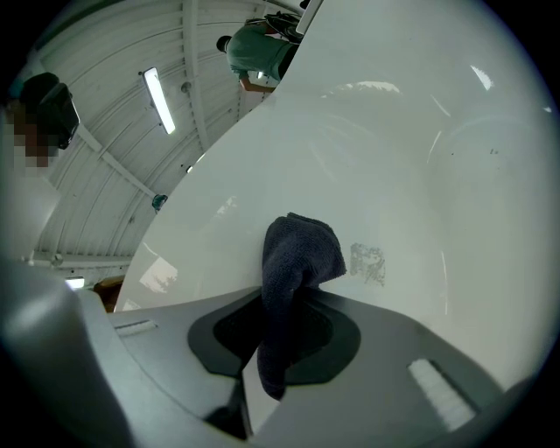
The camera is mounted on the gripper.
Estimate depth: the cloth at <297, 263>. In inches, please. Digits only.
3.2

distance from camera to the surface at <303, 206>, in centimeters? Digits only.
15.7

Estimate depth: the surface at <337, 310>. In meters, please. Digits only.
0.061

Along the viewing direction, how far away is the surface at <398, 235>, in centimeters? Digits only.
16.1

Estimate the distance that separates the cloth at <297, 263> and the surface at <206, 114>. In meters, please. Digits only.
4.159

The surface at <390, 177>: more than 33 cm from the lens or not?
no

